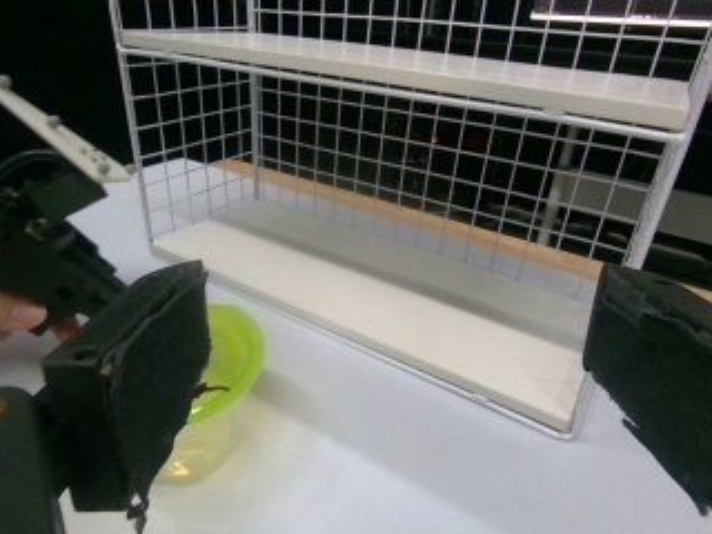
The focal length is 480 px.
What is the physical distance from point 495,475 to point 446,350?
9.6 cm

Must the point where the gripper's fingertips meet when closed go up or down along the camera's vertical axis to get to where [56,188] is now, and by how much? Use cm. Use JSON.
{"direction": "up", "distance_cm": 5.1}

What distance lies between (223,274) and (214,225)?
9.9cm

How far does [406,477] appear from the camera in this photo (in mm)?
270

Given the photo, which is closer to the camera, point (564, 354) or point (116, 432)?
point (116, 432)

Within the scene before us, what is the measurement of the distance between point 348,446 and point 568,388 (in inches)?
5.98

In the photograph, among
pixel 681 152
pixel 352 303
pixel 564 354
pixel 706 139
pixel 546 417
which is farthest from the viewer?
pixel 706 139

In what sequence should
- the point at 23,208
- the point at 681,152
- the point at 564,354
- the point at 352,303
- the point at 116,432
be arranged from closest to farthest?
the point at 116,432
the point at 681,152
the point at 23,208
the point at 564,354
the point at 352,303

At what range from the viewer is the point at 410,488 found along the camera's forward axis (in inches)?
10.36

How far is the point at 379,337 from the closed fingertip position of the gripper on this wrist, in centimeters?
25.0

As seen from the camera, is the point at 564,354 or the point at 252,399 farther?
the point at 564,354

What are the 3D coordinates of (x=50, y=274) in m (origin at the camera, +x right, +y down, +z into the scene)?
(-0.168, 0.004, 0.261)

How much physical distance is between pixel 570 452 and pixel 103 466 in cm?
29.3

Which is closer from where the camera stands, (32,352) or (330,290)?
(32,352)

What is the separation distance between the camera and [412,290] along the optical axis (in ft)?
1.372

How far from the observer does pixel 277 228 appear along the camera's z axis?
51.0 centimetres

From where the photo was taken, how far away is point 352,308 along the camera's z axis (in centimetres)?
38.9

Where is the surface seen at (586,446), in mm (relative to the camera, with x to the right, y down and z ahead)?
(142, 110, 298)

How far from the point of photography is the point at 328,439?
11.41 inches

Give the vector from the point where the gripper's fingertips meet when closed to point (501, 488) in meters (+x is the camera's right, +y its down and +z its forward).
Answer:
(0.074, 0.114, 0.155)

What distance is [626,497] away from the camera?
10.50 inches

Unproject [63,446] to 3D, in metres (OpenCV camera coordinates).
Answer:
(-0.039, 0.024, 0.063)

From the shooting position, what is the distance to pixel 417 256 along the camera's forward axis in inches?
18.53

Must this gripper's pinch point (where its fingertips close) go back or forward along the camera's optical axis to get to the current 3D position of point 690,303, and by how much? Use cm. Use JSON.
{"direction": "back", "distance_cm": 3.3}

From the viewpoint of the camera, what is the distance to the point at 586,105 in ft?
0.748

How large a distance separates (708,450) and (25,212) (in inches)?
12.15

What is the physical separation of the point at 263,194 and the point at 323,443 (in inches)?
16.26
